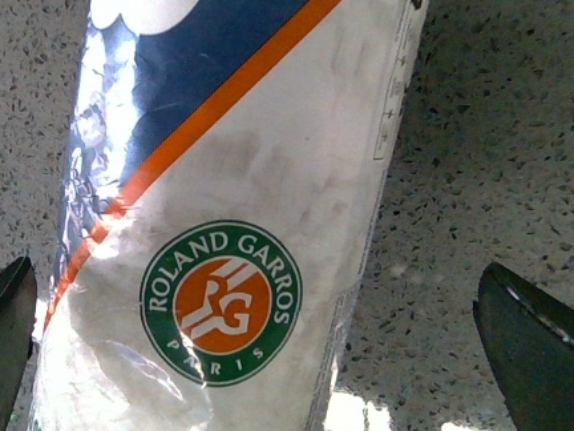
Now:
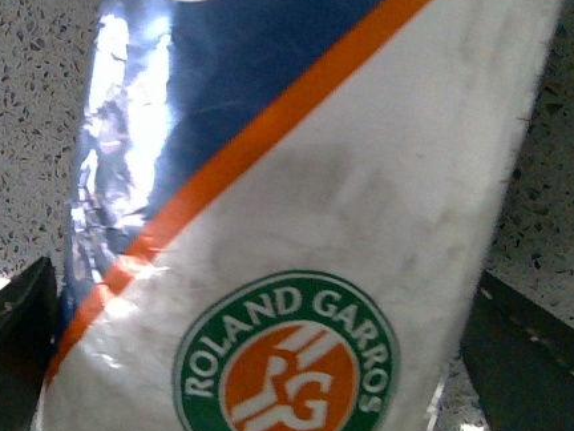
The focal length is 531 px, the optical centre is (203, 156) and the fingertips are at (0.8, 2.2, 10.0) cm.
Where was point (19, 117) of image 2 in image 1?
[25, 121]
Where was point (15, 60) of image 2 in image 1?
[21, 72]
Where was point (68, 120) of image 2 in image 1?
[67, 122]
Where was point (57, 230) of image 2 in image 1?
[58, 218]
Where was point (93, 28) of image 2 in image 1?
[82, 49]
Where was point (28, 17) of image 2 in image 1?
[33, 36]
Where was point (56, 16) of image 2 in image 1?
[57, 35]
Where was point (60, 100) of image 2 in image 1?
[61, 106]
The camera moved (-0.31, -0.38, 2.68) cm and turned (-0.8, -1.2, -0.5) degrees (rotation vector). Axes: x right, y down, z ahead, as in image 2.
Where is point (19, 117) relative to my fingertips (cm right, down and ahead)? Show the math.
Match in image 1: (25, 121)
Lens distortion: small
With the camera's turn undone = (25, 121) rotated by (0.8, 1.2, 0.5) degrees = (37, 112)
Parallax in x = 37 - 19 = 18 px
Pixels from centre = 37 - 203 = -166 px
Depth = (focal length * move right - pixels from centre * move ahead) / parallax = (531 * (-0.31) - (-166) * 2.68) / 18 = (-164.61 - (-444.88)) / 18 = 280.27 / 18 = 15.6 cm
Right of the camera = (x - centre x) * depth / focal length = (19 - 203) * 15.6 / 531 = -5.4 cm
Down from the camera = (y - centre y) * depth / focal length = (117 - 156) * 15.6 / 531 = -1.1 cm
Offset = (right, down, depth) - fingertips = (-5.4, -1.1, 15.6) - (0.8, 2.2, 10.0) = (-6.2, -3.3, 5.6) cm
Between the fingers? no
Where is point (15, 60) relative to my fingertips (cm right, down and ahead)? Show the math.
Match in image 1: (21, 72)
Lens distortion: small
With the camera's turn undone = (21, 72) rotated by (0.8, 1.2, 0.5) degrees = (34, 63)
Parallax in x = 34 - 15 = 19 px
Pixels from centre = 34 - 203 = -169 px
Depth = (focal length * move right - pixels from centre * move ahead) / parallax = (531 * (-0.31) - (-169) * 2.68) / 19 = (-164.61 - (-452.92)) / 19 = 288.31 / 19 = 15.2 cm
Right of the camera = (x - centre x) * depth / focal length = (15 - 203) * 15.2 / 531 = -5.4 cm
Down from the camera = (y - centre y) * depth / focal length = (60 - 156) * 15.2 / 531 = -2.7 cm
Offset = (right, down, depth) - fingertips = (-5.4, -2.7, 15.2) - (0.8, 2.2, 10.0) = (-6.2, -4.9, 5.2) cm
Between the fingers? no
